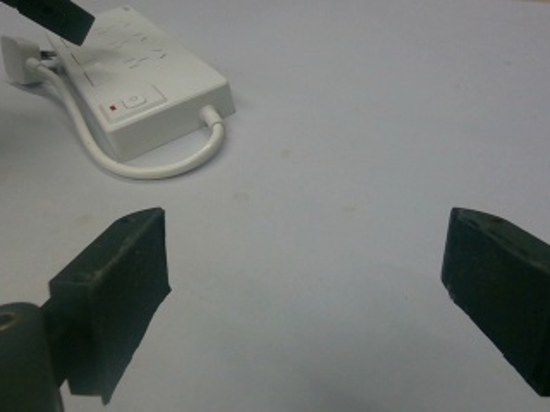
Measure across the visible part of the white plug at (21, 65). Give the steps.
Real size ≈ 3.7 cm
Endpoints: (20, 39), (23, 85)
Apparent size = √((23 − 20)² + (85 − 39)²) = 46 px
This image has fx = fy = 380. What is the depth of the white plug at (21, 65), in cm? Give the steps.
Distance from the camera = focal length × real size / apparent size = 380 × 3.7 / 46 = 30.6 cm
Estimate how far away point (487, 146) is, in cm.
21.2
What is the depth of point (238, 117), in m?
0.260
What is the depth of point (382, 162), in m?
0.212
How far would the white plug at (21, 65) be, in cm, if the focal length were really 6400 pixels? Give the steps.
Distance from the camera = focal length × real size / apparent size = 6400 × 3.7 / 46 = 514.8 cm
